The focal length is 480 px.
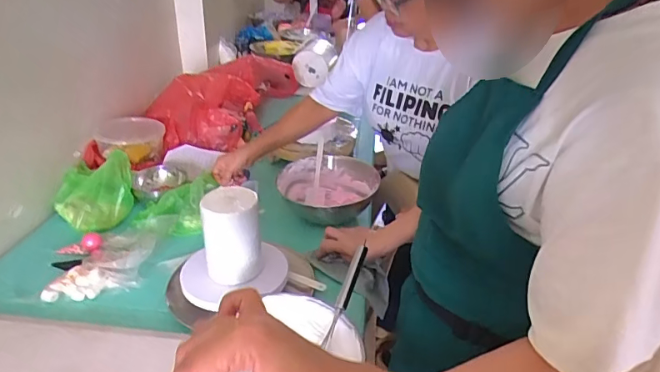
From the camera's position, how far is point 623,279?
404 mm

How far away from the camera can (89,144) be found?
122.8 centimetres

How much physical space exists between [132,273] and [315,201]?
45.2cm

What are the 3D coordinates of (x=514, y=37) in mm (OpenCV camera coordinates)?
(256, -205, 665)

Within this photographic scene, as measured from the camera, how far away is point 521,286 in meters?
0.529

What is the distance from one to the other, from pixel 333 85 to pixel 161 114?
1.810 feet

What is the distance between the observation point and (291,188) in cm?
115.9

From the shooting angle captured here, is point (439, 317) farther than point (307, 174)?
No

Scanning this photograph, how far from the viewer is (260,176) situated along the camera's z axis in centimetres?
137.2

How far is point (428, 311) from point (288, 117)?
724mm

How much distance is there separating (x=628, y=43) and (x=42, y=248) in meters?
1.089

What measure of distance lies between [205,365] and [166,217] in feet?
2.764

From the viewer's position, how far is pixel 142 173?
1205mm

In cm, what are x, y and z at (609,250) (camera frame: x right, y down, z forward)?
(23.9, 5.5, 41.0)

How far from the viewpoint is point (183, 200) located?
110.0 cm

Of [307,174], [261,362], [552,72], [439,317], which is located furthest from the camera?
[307,174]

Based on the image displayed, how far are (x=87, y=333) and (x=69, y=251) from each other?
28.3cm

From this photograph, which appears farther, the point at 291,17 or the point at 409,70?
the point at 291,17

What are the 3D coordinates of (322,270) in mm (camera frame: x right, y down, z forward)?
(-16, 168, 953)

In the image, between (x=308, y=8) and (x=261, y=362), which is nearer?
(x=261, y=362)

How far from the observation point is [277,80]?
68.26 inches

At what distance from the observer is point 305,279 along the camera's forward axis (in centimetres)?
92.0

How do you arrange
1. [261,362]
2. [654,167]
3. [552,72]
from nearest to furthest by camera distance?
[261,362] < [654,167] < [552,72]
